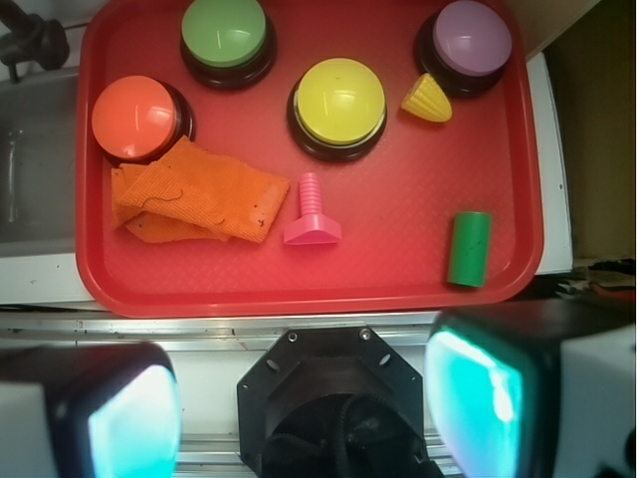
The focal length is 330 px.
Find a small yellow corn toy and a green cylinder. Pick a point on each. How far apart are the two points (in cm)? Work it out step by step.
Small yellow corn toy: pixel (427, 100), depth ≈ 29.1 cm
Green cylinder: pixel (468, 248), depth ≈ 28.5 cm
Difference across the image ≈ 13.8 cm
Depth difference = 29.1 - 28.5 = 0.6 cm
Distance = sqrt(difference across the image^2 + depth difference^2) = sqrt(13.8^2 + 0.6^2) = 13.8 cm
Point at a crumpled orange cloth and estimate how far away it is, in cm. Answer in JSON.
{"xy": [194, 202], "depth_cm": 27.6}
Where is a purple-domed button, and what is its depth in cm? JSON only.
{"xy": [465, 42], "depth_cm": 27.6}
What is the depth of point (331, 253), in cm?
30.6
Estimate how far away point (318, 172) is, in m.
0.310
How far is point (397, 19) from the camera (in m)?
0.315
